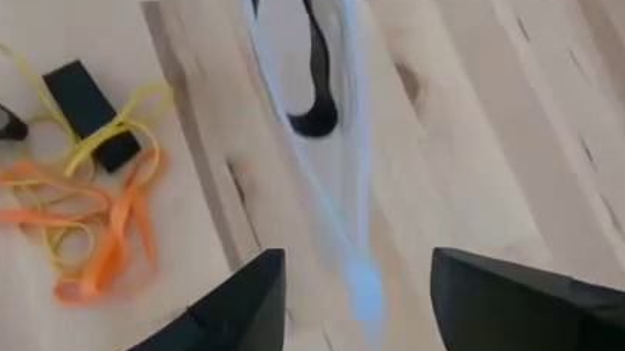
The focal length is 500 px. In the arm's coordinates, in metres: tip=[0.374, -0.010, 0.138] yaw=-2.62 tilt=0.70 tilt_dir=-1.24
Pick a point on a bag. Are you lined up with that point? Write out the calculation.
Bag: at (331, 134)
Where the gripper would land if lowered vertically: (285, 313)
Offset right in the image ≈ 0.024 m
Offset up in the image ≈ 0.097 m
Image right, in the arm's axes = (cos(yaw), sin(yaw)) = (cos(-2.62), sin(-2.62)) = (-0.867, -0.498)
Image up, in the arm's axes = (-sin(yaw), cos(yaw)) = (0.498, -0.867)
Move = offset right * image right + offset up * image up = 0.024 * (-0.867, -0.498) + 0.097 * (0.498, -0.867) = (0.027, -0.096) m
New position = tip + move = (0.374, -0.010) + (0.027, -0.096) = (0.401, -0.106) m
Length of the move = sqrt(0.027^2 + (-0.096)^2) = 0.100 m
Lined up (within 0.02 m)? 0.100 >= 0.02, so no
